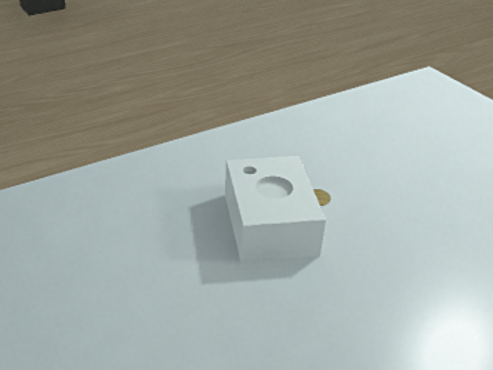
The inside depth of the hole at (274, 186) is 0.6 cm.
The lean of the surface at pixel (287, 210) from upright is 90°.
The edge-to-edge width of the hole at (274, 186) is 3.2 cm.
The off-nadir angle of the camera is 54°.
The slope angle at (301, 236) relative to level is 90°.
